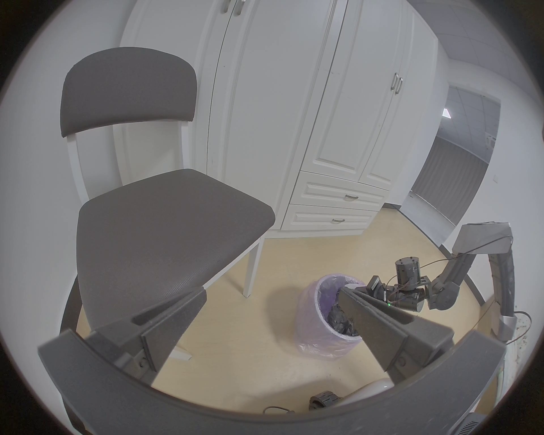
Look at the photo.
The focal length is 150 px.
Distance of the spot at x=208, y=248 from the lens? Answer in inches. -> 8.3 inches
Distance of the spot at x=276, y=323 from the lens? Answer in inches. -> 19.9 inches
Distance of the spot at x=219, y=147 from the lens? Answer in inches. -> 19.9 inches
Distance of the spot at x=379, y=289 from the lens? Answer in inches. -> 11.5 inches
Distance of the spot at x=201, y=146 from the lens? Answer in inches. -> 19.0 inches
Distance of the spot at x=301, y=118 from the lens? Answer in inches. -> 19.8 inches
